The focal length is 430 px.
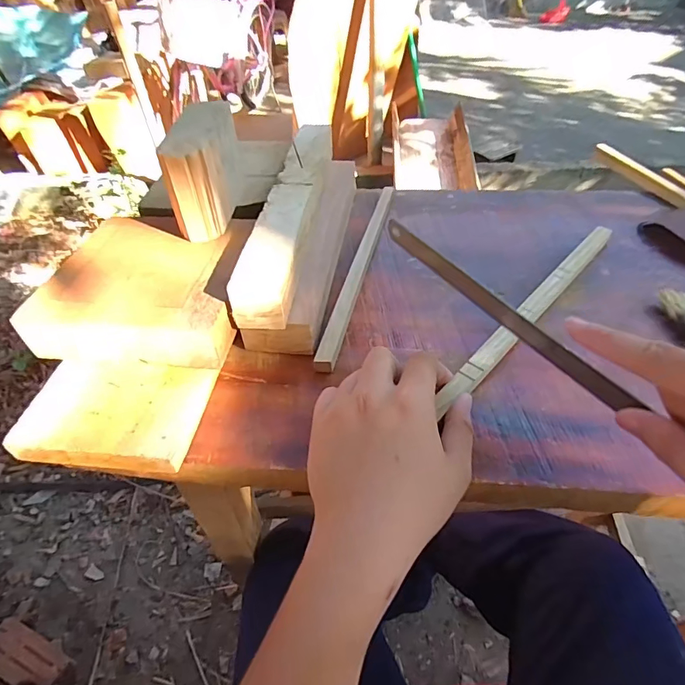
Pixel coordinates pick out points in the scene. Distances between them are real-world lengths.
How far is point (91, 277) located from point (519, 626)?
631mm

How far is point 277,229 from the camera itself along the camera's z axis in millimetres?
353

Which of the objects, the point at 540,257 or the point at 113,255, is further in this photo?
the point at 540,257

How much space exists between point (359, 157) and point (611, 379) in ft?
8.11

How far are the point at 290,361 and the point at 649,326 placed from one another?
0.983 ft

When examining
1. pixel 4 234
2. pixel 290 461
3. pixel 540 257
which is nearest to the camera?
pixel 290 461

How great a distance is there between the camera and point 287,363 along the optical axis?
348 millimetres

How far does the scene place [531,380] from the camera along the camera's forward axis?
1.070 feet

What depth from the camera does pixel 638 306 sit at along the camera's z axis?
381mm

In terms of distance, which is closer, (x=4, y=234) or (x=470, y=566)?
(x=470, y=566)

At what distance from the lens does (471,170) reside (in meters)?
2.04

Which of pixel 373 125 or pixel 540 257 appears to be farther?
pixel 373 125

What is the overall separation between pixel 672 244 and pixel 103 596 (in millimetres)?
1277

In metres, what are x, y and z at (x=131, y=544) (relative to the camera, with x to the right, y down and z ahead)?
(-0.539, 0.515, 1.109)

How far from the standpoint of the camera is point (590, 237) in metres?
0.44

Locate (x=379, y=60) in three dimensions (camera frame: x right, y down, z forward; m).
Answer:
(0.172, -1.319, 2.035)

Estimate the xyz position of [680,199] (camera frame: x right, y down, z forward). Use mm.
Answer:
(389, -164, 500)

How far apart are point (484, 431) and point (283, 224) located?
0.22 metres

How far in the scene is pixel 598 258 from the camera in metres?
0.43

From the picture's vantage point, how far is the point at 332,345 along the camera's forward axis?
0.35m

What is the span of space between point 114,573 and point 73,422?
996 millimetres

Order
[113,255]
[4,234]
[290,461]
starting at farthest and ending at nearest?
[4,234], [113,255], [290,461]

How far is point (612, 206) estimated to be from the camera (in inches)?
20.10
